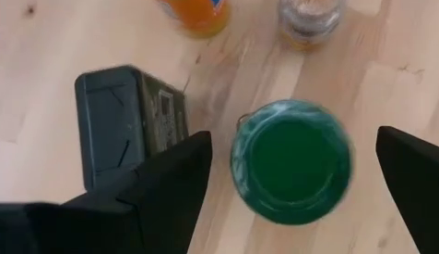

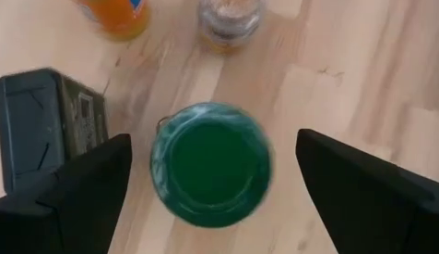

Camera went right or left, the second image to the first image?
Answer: left
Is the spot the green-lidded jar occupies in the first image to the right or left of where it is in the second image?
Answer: right
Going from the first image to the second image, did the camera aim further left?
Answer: no
